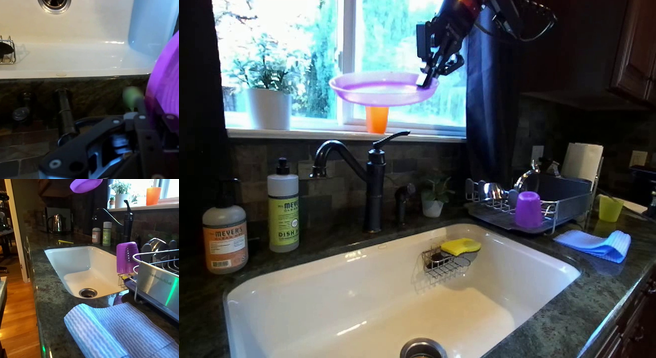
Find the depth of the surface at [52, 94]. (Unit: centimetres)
60.0
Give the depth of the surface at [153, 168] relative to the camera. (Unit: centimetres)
7.0
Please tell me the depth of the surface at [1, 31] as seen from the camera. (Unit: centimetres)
67.5
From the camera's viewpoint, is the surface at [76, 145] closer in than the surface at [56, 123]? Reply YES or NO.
YES
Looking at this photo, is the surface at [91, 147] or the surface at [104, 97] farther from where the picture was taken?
surface at [104, 97]
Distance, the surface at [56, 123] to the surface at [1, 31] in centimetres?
36.8
